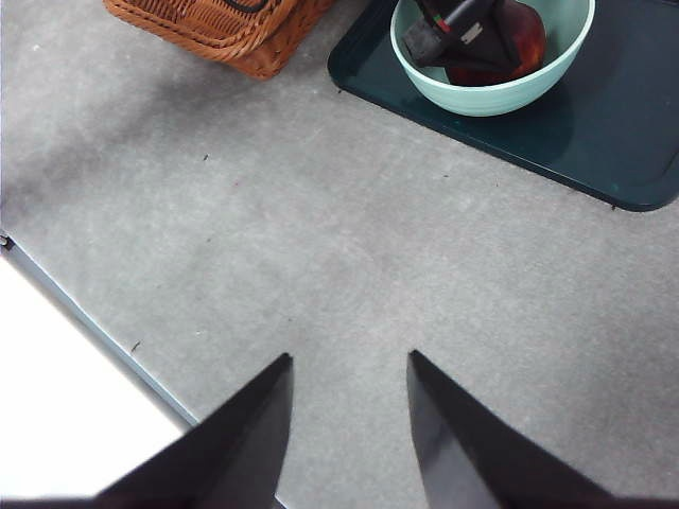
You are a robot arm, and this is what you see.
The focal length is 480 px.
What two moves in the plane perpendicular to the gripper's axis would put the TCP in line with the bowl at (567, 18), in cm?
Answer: To line the gripper up with the bowl at (567, 18) in its own frame, it should move 13.6 cm to the right and 10.0 cm up.
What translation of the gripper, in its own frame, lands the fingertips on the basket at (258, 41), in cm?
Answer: It's 6.4 cm to the left, 8.9 cm up and 26.9 cm forward.
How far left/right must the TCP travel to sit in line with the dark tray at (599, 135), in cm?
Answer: About 15.7 cm to the right.
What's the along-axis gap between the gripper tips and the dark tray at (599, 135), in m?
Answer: Estimated 0.204 m.
